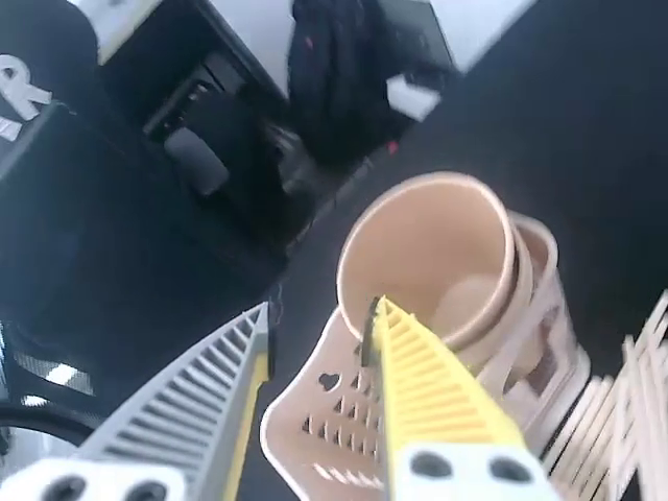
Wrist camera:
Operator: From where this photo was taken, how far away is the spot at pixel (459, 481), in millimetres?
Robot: Close to 75 mm.
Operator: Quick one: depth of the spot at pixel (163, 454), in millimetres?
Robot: The spot at pixel (163, 454) sits about 80 mm away.
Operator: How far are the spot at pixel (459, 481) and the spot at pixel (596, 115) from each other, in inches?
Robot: Approximately 17.8 in.
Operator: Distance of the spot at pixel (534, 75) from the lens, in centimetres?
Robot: Close to 50.2 cm.
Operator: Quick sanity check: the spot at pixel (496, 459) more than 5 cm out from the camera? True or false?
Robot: true
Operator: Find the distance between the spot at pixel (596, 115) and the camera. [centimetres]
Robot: Roughly 43.3 cm.
